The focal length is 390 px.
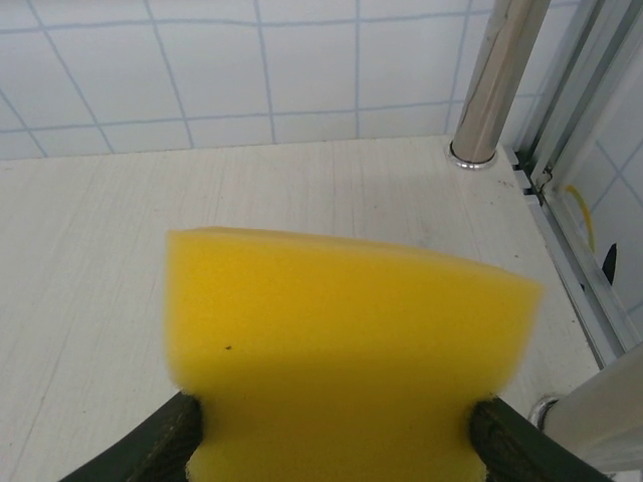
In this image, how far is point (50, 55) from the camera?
11.05 inches

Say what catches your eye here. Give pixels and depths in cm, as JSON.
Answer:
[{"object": "held sponge", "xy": [342, 342], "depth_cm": 7.9}]

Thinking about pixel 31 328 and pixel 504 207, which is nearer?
pixel 31 328

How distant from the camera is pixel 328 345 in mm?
79

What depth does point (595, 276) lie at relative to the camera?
313 mm

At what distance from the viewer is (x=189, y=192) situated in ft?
0.768

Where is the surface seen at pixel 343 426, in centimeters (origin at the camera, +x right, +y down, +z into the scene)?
(0.4, 3.9, 8.2)

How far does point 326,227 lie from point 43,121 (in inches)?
10.78

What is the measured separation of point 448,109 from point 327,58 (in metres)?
0.112

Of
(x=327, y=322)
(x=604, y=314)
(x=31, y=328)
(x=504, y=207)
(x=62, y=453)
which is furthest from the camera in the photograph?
(x=604, y=314)

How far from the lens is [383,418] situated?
8.3 centimetres

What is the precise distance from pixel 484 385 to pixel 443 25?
0.883 ft

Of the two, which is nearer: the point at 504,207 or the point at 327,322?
the point at 327,322

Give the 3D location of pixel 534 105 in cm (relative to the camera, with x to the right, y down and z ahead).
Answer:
(17.3, -11.2, 32.2)

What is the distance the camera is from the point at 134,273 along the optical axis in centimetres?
20.1

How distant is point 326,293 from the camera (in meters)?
0.079

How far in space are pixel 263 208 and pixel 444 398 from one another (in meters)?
0.162

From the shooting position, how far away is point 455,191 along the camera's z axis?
22.3 centimetres
